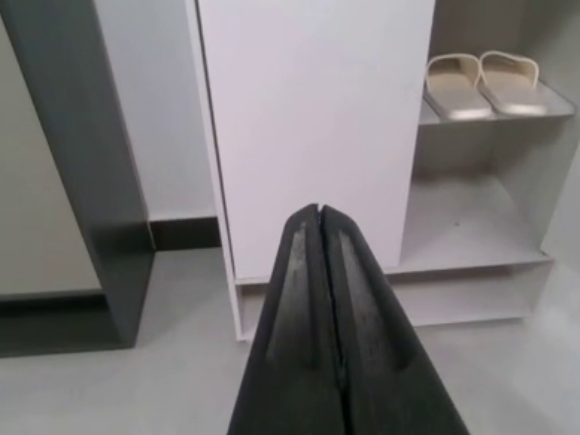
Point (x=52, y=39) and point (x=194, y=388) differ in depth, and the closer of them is point (x=52, y=39).
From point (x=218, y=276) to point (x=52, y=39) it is 54 centimetres.
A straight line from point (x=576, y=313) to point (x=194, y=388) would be 71 centimetres long.
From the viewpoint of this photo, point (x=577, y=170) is 73 centimetres away.
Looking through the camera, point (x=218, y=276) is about 103 centimetres away.
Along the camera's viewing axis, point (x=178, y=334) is 93 centimetres out.
